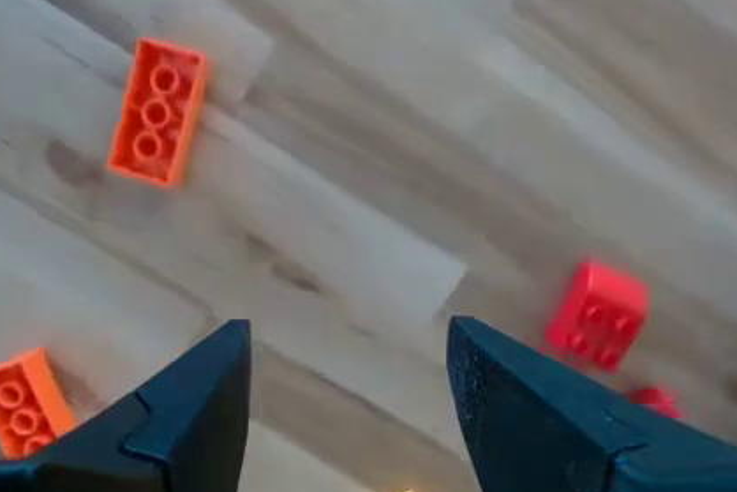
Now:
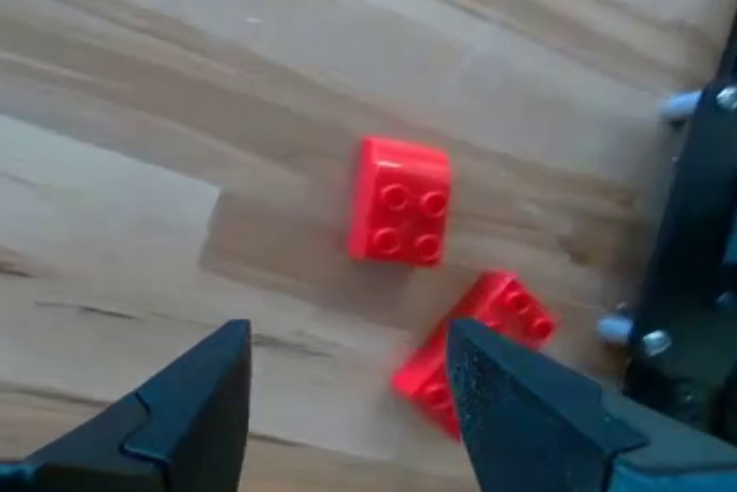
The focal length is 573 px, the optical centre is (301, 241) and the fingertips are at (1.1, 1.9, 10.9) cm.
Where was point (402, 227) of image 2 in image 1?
[597, 340]
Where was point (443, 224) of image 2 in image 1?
[630, 346]
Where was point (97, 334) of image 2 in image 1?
[354, 344]
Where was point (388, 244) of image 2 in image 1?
[582, 348]
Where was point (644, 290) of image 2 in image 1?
out of view
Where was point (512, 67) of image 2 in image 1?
[731, 235]
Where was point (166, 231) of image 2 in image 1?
[419, 288]
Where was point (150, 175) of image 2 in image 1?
[421, 247]
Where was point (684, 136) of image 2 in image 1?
out of view
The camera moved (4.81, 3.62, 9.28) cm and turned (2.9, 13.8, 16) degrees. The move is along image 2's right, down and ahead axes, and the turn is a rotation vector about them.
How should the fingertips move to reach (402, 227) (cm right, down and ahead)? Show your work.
In image 1: (597, 340)
Lens distortion: small
Without the rotation = (597, 340) rotated by (-2.9, -13.8, -16) degrees = (459, 299)
Parallax in y = 299 - 227 = 72 px
Pixels from centre = 299 - 241 = 58 px
Depth = (focal length · move down - pixels from centre · move ahead) / parallax = (573 · 3.62 - 58 · 9.28) / 72 = (2074.26 - 538.24) / 72 = 1536.02 / 72 = 21.3 cm
Right of the camera = (x - centre x) · depth / focal length = (402 - 301) · 21.3 / 573 = 3.8 cm
Down from the camera = (y - centre y) · depth / focal length = (227 - 241) · 21.3 / 573 = -0.5 cm
From the fingertips = (right, down, depth) - fingertips = (3.8, -0.5, 21.3) - (1.1, 1.9, 10.9) = (2.7, -2.4, 10.4) cm
Would closing now pinch that exact spot? no
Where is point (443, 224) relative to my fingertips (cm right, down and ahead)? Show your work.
In image 1: (630, 346)
Lens distortion: small
Without the rotation = (630, 346) rotated by (-2.9, -13.8, -16) degrees = (487, 296)
Parallax in y = 296 - 224 = 72 px
Pixels from centre = 296 - 241 = 55 px
Depth = (focal length · move down - pixels from centre · move ahead) / parallax = (573 · 3.62 - 55 · 9.28) / 72 = (2074.26 - 510.4) / 72 = 1563.86 / 72 = 21.7 cm
Right of the camera = (x - centre x) · depth / focal length = (443 - 301) · 21.7 / 573 = 5.4 cm
Down from the camera = (y - centre y) · depth / focal length = (224 - 241) · 21.7 / 573 = -0.6 cm
From the fingertips = (right, down, depth) - fingertips = (5.4, -0.6, 21.7) - (1.1, 1.9, 10.9) = (4.3, -2.5, 10.8) cm
Would closing now pinch that exact spot? no
